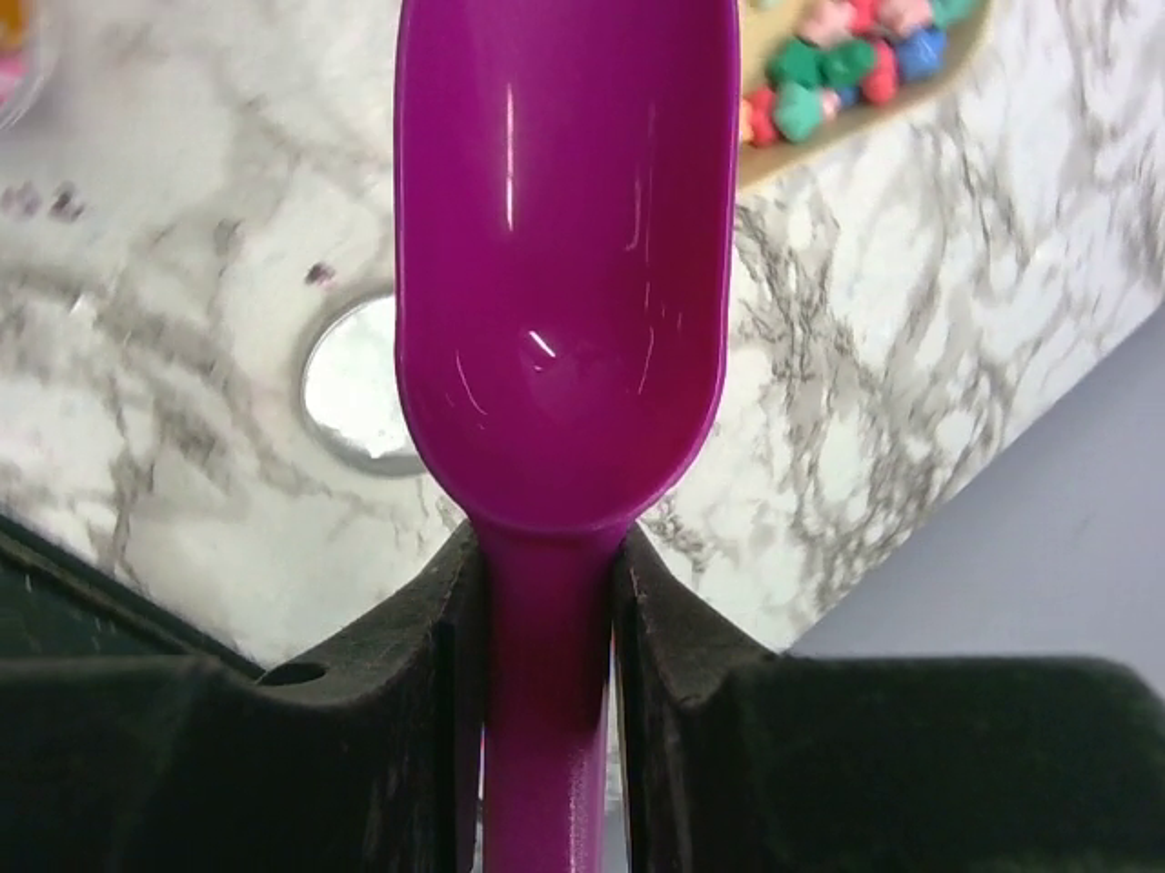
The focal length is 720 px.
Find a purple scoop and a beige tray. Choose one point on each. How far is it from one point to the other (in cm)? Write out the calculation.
Purple scoop: at (568, 126), depth: about 12.0 cm
Beige tray: at (761, 28), depth: about 30.6 cm
Difference across the image: about 14.8 cm
Depth difference = 30.6 - 12.0 = 18.6 cm
Straight-line distance = sqrt(difference across the image^2 + depth difference^2) = sqrt(14.8^2 + 18.6^2) = 23.8 cm
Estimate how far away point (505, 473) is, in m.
0.125
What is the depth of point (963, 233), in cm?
44.6
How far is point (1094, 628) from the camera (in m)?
0.509
